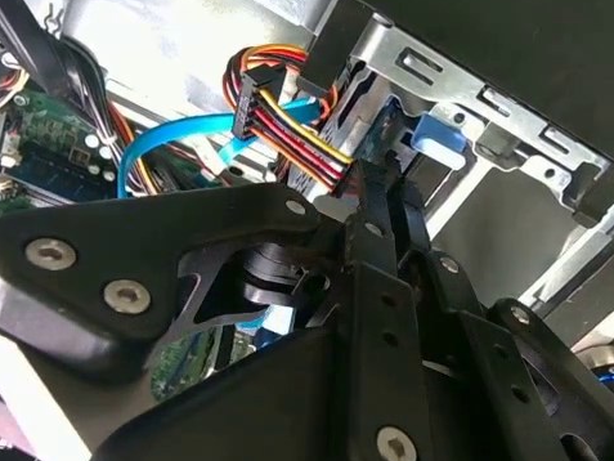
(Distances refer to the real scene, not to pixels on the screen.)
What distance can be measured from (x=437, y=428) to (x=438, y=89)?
87 mm

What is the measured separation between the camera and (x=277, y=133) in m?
0.152

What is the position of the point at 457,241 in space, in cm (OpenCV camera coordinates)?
(8.2, 0.6, 27.5)

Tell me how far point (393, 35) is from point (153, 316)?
8.8 cm

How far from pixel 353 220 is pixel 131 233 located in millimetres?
53

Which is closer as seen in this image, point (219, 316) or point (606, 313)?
point (219, 316)

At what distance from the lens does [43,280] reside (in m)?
0.069

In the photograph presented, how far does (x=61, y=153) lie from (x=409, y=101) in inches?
9.59

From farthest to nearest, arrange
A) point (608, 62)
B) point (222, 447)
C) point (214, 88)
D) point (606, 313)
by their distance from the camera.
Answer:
point (214, 88)
point (606, 313)
point (608, 62)
point (222, 447)

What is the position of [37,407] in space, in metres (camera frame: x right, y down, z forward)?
(-0.034, 0.023, 0.068)

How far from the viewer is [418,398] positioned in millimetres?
72

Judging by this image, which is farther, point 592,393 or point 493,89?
point 493,89

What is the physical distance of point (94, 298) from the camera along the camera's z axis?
0.071m

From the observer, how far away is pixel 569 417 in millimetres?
98

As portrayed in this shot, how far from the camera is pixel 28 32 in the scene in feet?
0.571

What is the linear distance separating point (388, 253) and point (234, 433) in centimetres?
5.9

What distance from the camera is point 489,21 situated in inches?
4.53

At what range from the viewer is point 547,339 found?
11.0cm

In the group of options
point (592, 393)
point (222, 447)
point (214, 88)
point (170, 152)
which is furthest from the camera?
point (214, 88)

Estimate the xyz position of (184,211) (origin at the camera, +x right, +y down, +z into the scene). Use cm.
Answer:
(-2.2, -0.3, 9.5)

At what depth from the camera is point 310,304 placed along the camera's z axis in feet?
0.361

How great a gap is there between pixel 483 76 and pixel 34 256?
0.104m

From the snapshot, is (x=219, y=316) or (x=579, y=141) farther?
(x=579, y=141)
